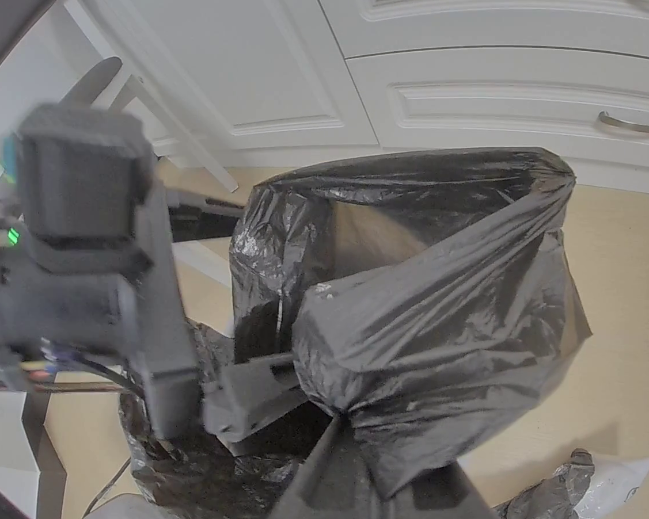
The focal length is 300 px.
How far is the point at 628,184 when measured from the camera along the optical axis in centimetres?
32.6

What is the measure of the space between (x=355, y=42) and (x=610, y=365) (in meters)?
0.56

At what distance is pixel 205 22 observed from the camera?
0.38 m

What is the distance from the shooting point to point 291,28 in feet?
1.14

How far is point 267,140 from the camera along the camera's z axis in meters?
0.62

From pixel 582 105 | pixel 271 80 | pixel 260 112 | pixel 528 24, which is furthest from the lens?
pixel 260 112

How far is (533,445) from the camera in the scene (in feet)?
0.95

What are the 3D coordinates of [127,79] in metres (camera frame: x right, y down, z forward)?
(-0.372, -0.315, 0.445)

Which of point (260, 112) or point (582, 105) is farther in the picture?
point (260, 112)

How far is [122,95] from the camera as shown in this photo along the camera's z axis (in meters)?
0.48

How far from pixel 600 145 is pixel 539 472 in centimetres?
46.1

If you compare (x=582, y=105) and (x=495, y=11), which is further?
(x=582, y=105)

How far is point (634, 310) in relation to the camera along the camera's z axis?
0.28 m

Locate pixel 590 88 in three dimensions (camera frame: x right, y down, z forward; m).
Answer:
(0.315, -0.206, 0.235)

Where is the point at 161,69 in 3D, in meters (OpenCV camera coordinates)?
(-0.350, -0.377, 0.515)

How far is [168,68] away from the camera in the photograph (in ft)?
1.66

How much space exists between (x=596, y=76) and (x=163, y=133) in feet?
3.14

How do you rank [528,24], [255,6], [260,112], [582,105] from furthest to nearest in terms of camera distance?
[260,112] > [255,6] > [582,105] > [528,24]

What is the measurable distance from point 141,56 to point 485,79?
2.108 ft

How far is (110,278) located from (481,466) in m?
0.44

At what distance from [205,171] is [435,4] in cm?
80.9

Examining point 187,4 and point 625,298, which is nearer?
point 625,298

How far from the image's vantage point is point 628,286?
11.72 inches
